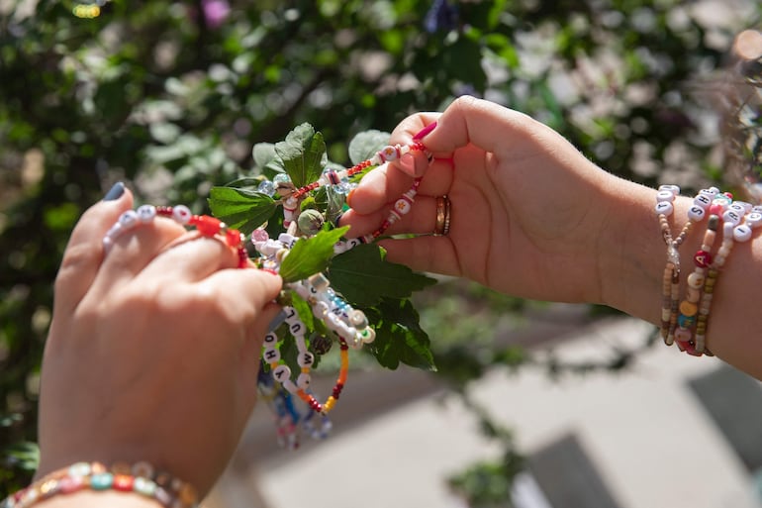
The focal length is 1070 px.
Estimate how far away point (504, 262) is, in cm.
46.1
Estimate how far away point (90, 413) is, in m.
0.309
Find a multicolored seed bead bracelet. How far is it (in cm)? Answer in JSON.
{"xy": [673, 253], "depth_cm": 41.7}
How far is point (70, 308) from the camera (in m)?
0.325
